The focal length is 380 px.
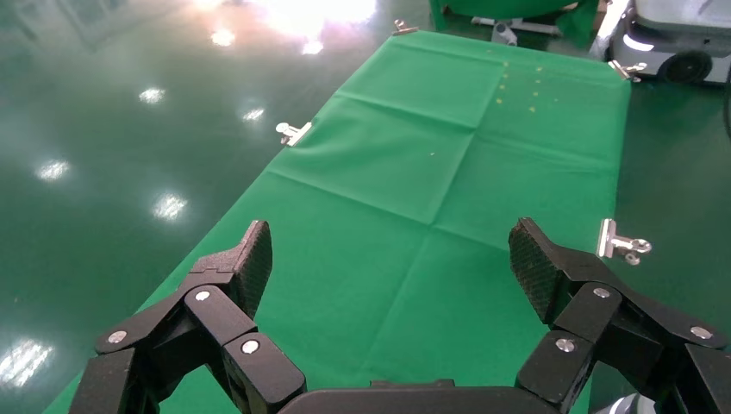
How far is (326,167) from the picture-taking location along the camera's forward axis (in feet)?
2.186

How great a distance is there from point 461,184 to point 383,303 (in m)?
0.258

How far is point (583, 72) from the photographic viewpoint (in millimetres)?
832

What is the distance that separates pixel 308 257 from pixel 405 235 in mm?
153

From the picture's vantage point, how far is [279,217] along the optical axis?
600 mm

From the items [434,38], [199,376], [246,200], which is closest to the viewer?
[199,376]

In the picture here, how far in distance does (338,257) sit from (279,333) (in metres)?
0.135

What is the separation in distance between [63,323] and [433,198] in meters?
0.558

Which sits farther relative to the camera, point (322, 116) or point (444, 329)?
point (322, 116)

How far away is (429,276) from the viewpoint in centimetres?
54.1

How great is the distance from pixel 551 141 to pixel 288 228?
0.508 meters

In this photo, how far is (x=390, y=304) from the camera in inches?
20.29

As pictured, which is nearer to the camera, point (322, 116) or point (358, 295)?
point (358, 295)

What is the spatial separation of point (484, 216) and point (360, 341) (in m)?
0.282

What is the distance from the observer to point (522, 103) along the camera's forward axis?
77.7cm

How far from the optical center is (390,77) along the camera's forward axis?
2.774 feet

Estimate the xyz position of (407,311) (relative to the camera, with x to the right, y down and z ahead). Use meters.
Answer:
(0.055, 0.136, 0.509)

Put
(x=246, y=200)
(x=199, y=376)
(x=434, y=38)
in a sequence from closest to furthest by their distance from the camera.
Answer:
1. (x=199, y=376)
2. (x=246, y=200)
3. (x=434, y=38)

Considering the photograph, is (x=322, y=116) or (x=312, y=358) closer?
(x=312, y=358)

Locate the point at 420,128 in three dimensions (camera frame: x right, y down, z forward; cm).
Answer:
(10.6, -16.4, 73.7)

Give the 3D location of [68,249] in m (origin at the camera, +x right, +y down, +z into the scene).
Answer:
(-0.449, 0.057, 0.559)

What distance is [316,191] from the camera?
633 mm

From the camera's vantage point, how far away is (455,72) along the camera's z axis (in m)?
0.856
